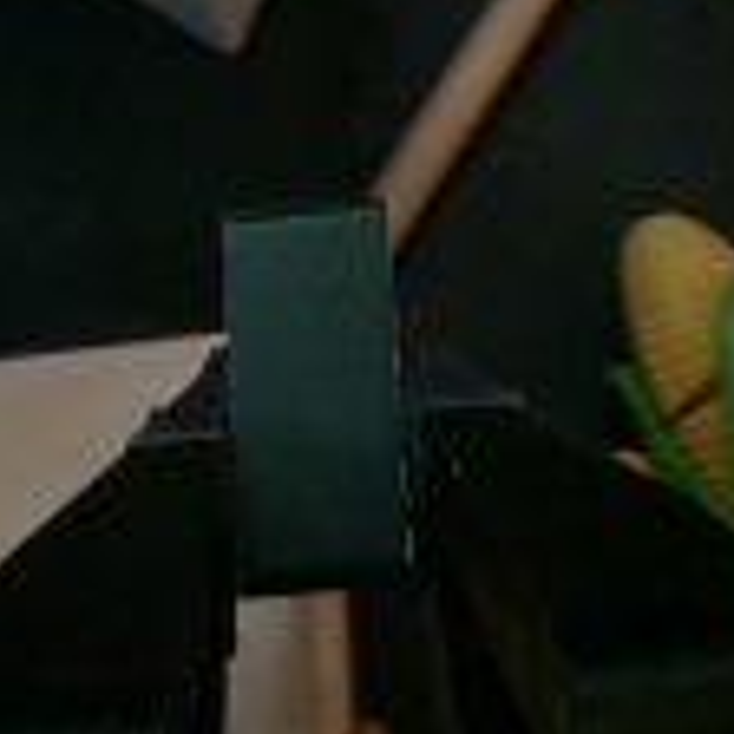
the spot at x=632, y=134 depth value:
0.289 m
the spot at x=711, y=186 depth value:
0.287 m
the spot at x=652, y=81 depth value:
0.291 m
